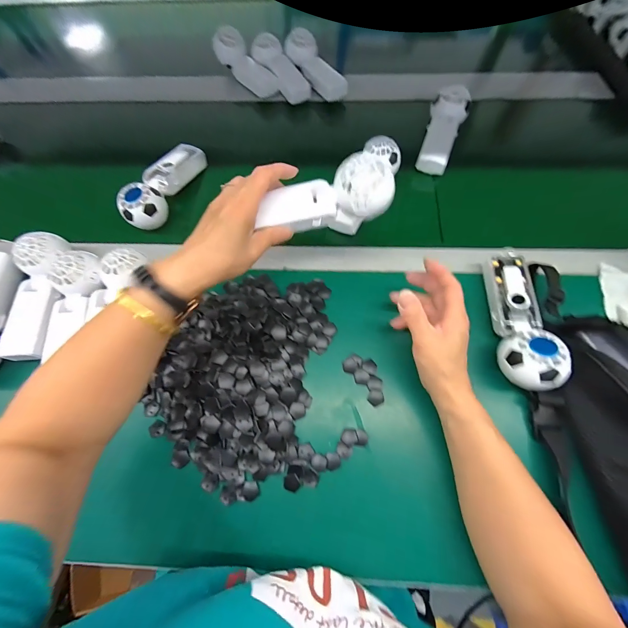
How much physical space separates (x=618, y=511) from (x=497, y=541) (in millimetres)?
130

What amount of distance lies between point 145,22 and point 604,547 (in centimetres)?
240.2

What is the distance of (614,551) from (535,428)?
11.6cm

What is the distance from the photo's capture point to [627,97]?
53.4 cm

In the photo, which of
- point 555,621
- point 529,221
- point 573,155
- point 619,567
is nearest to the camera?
point 555,621

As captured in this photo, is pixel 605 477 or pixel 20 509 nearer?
pixel 20 509

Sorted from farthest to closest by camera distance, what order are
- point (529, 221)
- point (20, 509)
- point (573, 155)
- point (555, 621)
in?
point (573, 155) → point (529, 221) → point (555, 621) → point (20, 509)

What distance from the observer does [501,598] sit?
0.795 ft

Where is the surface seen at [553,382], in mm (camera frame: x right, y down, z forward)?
(249, 72, 294)

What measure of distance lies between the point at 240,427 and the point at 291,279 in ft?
0.667

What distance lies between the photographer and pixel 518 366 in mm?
300

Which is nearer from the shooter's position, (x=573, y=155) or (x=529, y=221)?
(x=529, y=221)

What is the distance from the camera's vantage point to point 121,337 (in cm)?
22.7

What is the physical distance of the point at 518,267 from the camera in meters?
0.358

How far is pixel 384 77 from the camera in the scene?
1.863 ft

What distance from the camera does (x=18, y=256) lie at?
361 mm

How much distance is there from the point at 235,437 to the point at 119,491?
0.432 feet

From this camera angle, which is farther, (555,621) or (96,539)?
(96,539)

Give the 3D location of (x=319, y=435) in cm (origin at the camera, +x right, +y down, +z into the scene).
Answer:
(0.7, 14.0, 32.5)

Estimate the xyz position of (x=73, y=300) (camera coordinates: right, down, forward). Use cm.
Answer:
(-31.2, -1.7, 36.6)

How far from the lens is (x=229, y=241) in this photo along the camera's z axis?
256mm

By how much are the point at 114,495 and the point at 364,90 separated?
0.761 meters

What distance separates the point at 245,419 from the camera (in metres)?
0.314
